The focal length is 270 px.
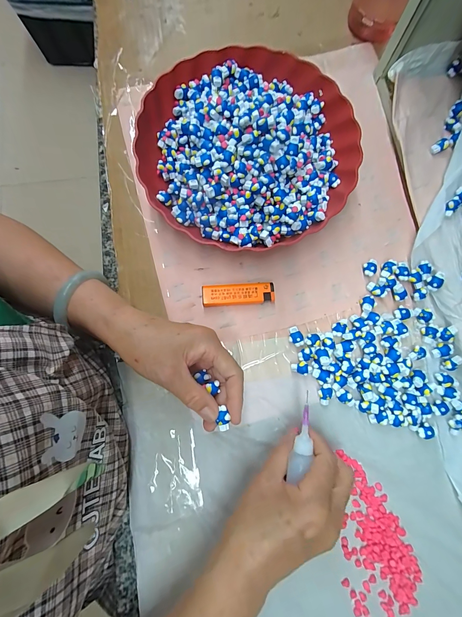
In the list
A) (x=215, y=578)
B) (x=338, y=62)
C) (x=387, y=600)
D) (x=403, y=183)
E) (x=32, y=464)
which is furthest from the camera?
(x=338, y=62)

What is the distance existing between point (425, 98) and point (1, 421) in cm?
53.9

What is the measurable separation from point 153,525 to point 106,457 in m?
0.111

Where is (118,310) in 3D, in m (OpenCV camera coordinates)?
(-0.102, 0.001, 0.247)

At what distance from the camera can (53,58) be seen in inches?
51.70

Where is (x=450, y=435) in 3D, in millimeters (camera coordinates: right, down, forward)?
(233, 135, 290)

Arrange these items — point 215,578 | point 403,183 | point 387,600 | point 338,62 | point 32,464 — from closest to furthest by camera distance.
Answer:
1. point 32,464
2. point 215,578
3. point 387,600
4. point 403,183
5. point 338,62

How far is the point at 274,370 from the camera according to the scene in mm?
299

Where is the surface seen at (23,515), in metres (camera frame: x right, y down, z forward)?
(-0.103, 0.103, 0.136)

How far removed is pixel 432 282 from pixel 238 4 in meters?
0.478

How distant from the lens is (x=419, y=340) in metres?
0.308

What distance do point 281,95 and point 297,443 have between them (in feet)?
1.244

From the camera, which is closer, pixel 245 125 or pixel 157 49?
pixel 245 125

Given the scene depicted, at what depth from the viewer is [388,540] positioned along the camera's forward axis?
0.268 meters

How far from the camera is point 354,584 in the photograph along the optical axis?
26.7 centimetres

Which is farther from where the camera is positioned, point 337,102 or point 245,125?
point 337,102

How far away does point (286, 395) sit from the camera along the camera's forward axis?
29.5 centimetres

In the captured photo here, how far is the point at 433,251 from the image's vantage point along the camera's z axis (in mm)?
309

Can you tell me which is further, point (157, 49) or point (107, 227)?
point (157, 49)

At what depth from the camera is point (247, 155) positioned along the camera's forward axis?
0.918 feet

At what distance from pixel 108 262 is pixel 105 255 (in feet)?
0.034

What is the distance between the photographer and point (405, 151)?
0.332 m

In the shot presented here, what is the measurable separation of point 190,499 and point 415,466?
234 millimetres
